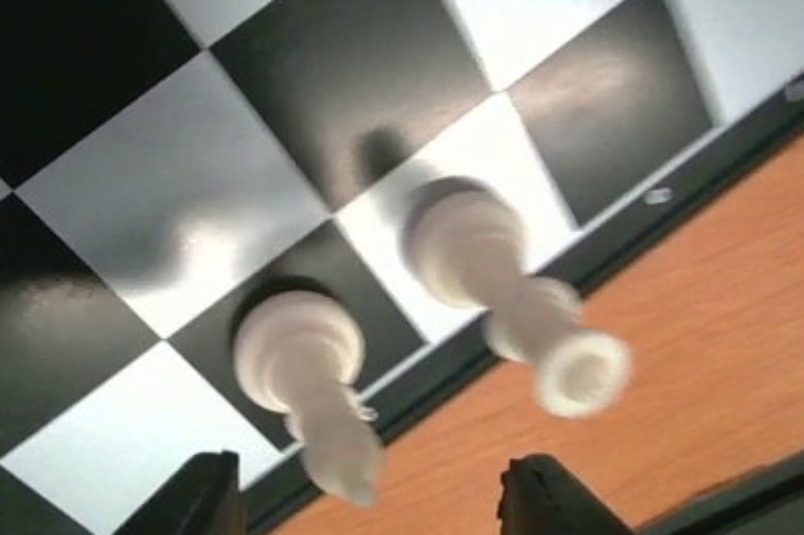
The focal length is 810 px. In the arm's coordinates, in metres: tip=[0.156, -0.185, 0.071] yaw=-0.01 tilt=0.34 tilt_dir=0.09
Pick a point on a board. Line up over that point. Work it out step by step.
Board: pixel (110, 15)
Spot straight below the gripper: (351, 458)
Gap right in the image ~ -0.022 m
Gap up in the image ~ 0.053 m
Image right, in the arm's axes = (cos(yaw), sin(yaw)) = (cos(-0.01), sin(-0.01)) = (1.000, -0.010)
Image up, in the arm's axes = (-sin(yaw), cos(yaw)) = (0.010, 1.000)
Move = gap right * image right + gap up * image up = -0.022 * (1.000, -0.010) + 0.053 * (0.010, 1.000) = (-0.021, 0.053) m
Goal = tip + move = (0.156, -0.185) + (-0.021, 0.053) = (0.135, -0.132) m
Length of the move = sqrt((-0.021)**2 + 0.053**2) = 0.057 m
Lined up before moving (within 0.02 m)? 0.057 >= 0.02, so no
